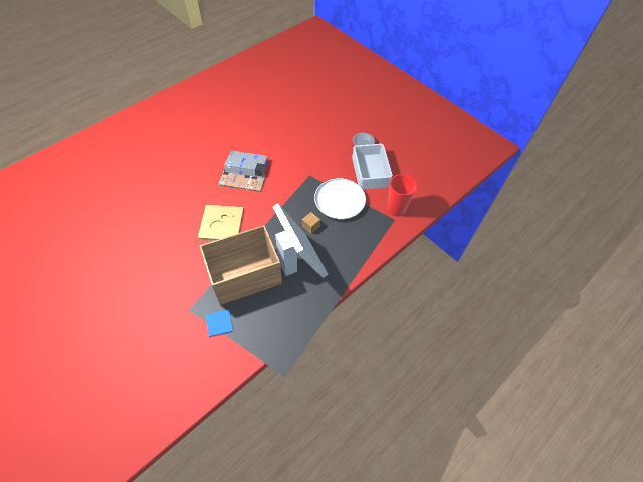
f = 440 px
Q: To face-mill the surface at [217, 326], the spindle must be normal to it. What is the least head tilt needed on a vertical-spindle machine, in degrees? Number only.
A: 0
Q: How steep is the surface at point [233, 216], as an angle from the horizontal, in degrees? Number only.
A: 0
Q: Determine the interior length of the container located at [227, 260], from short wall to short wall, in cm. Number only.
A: 16.1
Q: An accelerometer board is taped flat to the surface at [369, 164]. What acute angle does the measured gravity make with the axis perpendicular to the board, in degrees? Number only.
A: 0
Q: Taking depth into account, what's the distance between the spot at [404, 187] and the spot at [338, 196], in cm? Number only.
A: 19.8
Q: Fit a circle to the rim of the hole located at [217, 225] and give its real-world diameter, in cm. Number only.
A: 3.9
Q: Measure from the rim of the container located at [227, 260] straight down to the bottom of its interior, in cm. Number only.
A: 10.9
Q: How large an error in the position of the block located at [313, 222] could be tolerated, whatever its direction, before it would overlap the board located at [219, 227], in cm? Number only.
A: 17.5
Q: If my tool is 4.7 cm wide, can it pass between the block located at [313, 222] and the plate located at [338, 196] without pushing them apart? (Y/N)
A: N.
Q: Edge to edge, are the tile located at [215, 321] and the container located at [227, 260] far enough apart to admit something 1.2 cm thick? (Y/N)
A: Y.
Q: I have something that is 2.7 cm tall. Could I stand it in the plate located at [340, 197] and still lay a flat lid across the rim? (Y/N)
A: N.
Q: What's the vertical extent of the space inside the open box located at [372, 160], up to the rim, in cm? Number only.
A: 4.1
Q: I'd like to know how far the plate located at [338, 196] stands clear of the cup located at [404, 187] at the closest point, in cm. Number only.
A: 6.5
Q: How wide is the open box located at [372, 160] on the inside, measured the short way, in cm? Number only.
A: 8.7
